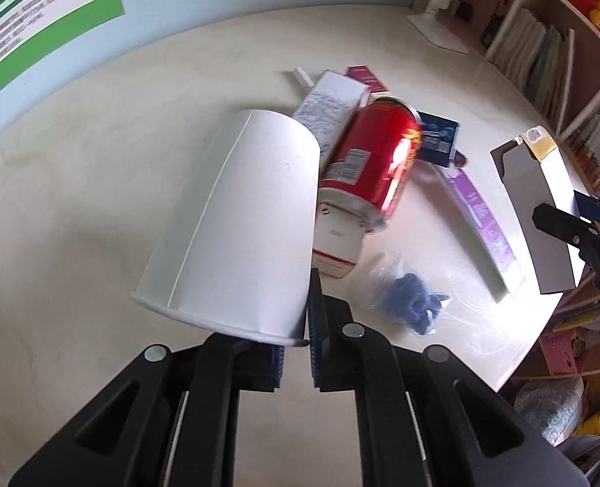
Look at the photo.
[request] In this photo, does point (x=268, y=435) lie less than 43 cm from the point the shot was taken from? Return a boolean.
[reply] true
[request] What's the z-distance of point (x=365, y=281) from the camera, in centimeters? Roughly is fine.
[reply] 24
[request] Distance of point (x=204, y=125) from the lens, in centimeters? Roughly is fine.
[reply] 30
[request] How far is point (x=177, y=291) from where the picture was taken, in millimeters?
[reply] 73
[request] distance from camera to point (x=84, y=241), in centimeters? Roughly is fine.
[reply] 23
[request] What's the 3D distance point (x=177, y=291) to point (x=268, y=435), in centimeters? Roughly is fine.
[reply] 19
